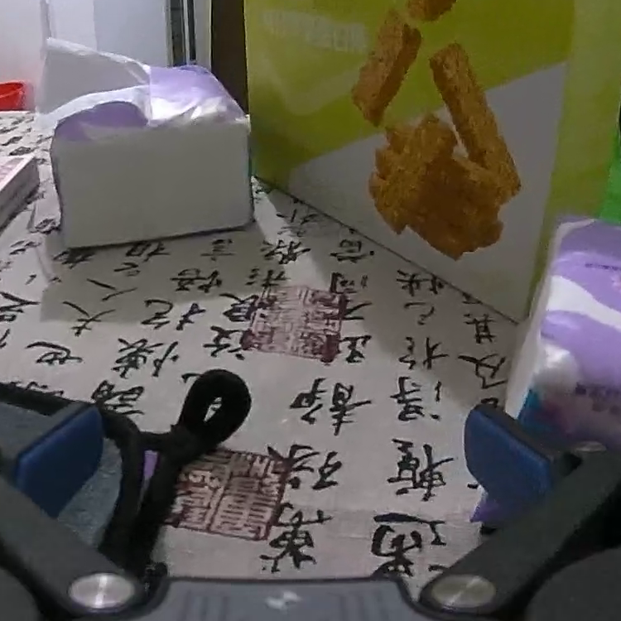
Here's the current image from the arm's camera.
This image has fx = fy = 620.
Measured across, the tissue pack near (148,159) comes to 0.096 metres.
